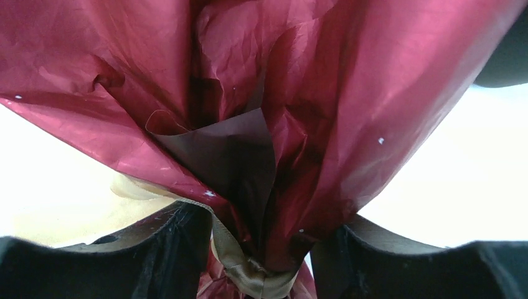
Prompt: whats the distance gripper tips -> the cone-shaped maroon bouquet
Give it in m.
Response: About 0.061 metres

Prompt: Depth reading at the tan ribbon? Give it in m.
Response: About 0.110 metres

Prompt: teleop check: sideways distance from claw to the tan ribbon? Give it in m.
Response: Right 0.003 metres

